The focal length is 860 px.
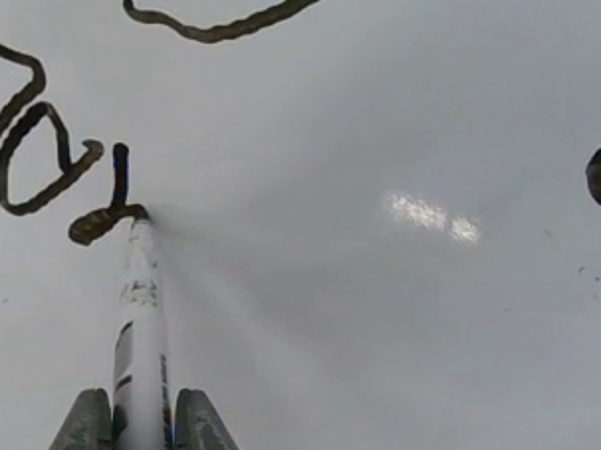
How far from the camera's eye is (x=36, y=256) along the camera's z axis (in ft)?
0.675

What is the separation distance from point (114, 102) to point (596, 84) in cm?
9.0

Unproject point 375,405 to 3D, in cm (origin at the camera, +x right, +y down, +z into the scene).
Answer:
(1.7, 4.1, 19.8)

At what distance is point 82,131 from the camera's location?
0.181 meters

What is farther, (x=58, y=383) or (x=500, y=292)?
(x=58, y=383)

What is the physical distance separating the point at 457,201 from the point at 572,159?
21 millimetres

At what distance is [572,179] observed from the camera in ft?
0.509

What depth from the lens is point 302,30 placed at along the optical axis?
0.508 feet

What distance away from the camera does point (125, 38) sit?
0.166 metres

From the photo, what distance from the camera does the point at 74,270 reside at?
0.205 metres

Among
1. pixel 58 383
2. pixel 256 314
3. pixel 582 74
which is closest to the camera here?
pixel 582 74

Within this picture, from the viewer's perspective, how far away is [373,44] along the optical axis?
15.3 centimetres

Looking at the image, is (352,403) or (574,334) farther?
(352,403)

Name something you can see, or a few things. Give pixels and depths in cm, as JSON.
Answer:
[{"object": "marker", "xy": [139, 300], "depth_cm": 15.9}]

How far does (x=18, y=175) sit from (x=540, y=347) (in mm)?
119

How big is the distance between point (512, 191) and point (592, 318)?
0.030 m

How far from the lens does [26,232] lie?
0.202 m

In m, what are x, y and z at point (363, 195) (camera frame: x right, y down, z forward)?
(0.012, -0.006, 0.169)
